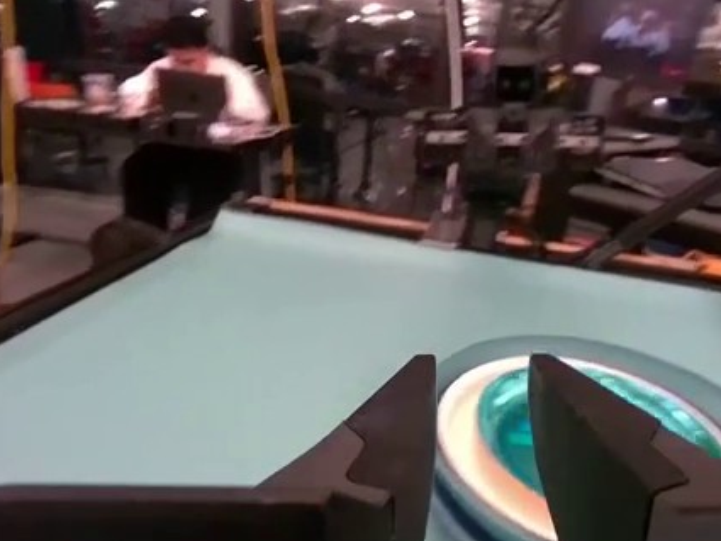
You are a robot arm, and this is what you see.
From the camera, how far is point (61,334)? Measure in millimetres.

I'd say 498 mm.

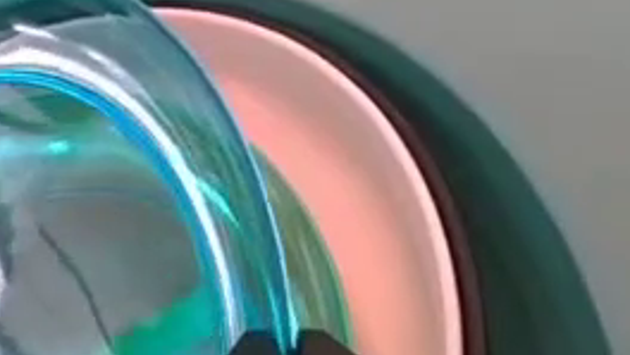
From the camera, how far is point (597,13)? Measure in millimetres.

I'd say 202 mm.

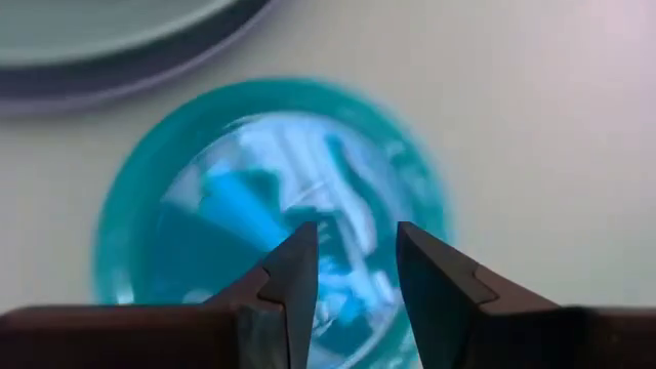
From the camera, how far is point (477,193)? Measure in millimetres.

I'd say 178 mm.

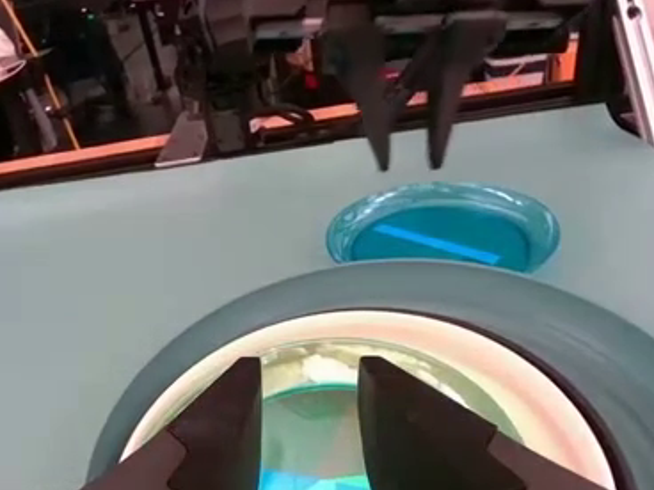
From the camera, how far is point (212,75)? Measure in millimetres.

I'd say 554 mm.

